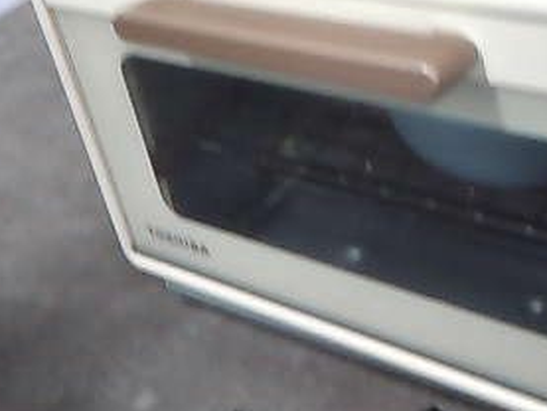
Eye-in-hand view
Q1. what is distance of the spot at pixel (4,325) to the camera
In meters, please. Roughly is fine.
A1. Roughly 0.50 m

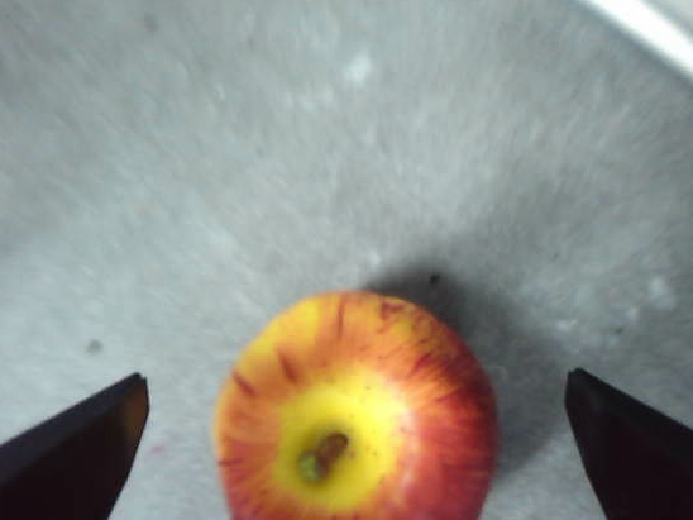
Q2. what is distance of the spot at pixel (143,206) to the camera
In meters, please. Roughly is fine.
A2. Roughly 0.20 m

